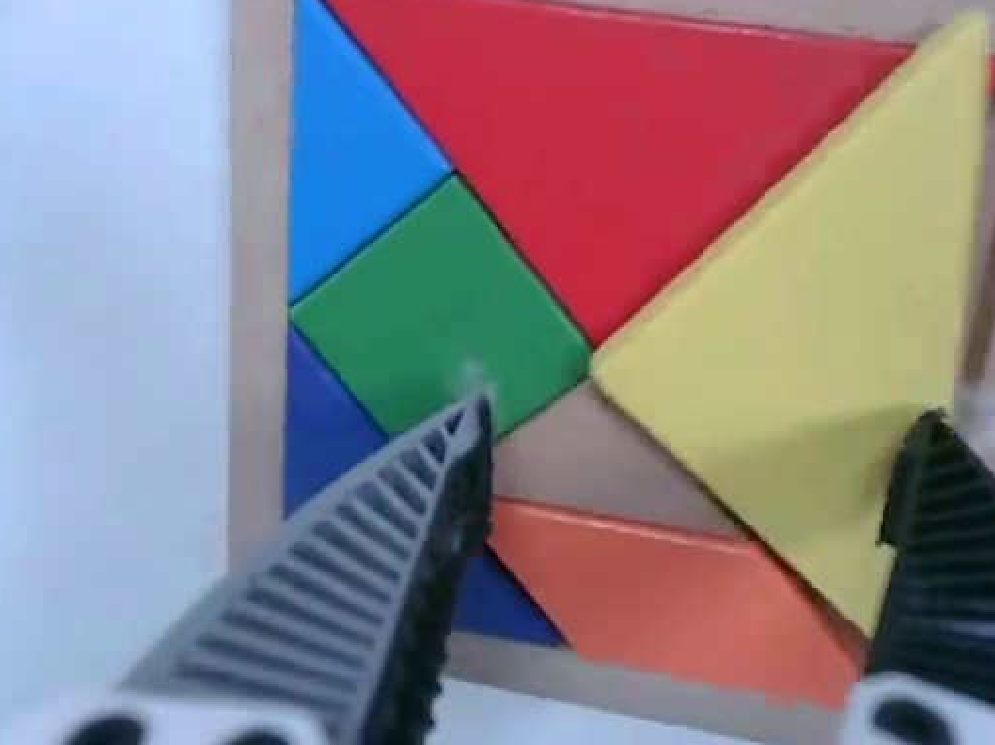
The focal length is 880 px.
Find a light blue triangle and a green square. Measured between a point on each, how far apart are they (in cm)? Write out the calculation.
Light blue triangle: pixel (352, 159), depth: about 13.0 cm
Green square: pixel (440, 314), depth: about 13.3 cm
Difference in the image plane: about 2.6 cm
Depth difference = 13.3 - 13.0 = 0.3 cm
Distance = sqrt(difference in the image plane^2 + depth difference^2) = sqrt(2.6^2 + 0.3^2) = 2.6 cm
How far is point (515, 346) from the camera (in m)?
0.133
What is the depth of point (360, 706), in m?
0.077
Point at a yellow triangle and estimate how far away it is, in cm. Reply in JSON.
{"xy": [809, 351], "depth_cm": 12.4}
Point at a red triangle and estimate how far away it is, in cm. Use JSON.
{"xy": [603, 116], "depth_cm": 12.4}
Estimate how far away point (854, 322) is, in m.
0.123
